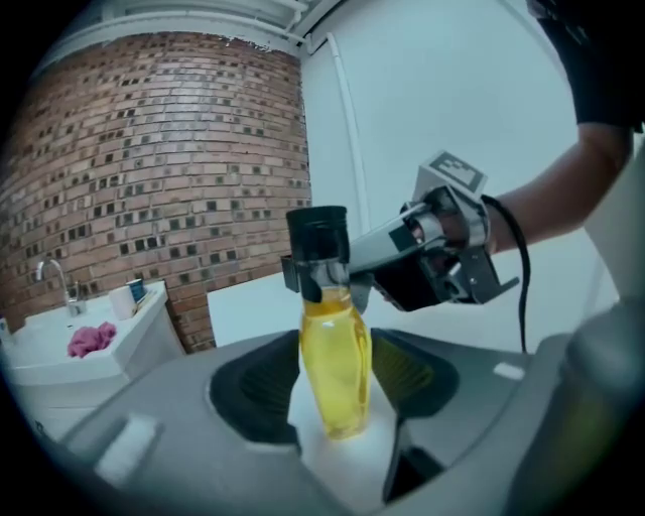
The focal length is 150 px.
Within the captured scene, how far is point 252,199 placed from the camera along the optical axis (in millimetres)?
686

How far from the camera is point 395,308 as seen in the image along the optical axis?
33.2 cm

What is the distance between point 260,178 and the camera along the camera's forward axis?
0.699 m

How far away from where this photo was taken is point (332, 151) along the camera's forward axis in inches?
28.45

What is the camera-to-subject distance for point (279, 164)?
75.5cm

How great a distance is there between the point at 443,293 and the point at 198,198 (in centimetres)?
84.8

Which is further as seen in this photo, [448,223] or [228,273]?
[228,273]

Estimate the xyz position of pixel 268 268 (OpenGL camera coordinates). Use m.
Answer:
(-0.323, -0.066, -0.774)

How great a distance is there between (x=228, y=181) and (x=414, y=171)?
79.7cm

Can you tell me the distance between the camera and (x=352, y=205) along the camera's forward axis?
2.298ft

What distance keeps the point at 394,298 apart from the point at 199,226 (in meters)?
0.766

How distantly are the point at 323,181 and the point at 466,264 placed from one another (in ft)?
2.776

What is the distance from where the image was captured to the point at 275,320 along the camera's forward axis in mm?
333

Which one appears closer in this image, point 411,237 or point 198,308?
point 411,237

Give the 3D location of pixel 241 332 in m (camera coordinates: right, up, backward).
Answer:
(-0.194, -0.168, -0.288)

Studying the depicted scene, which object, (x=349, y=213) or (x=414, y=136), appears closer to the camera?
(x=414, y=136)

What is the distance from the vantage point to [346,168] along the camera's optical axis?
682 mm

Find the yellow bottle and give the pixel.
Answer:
(336,373)
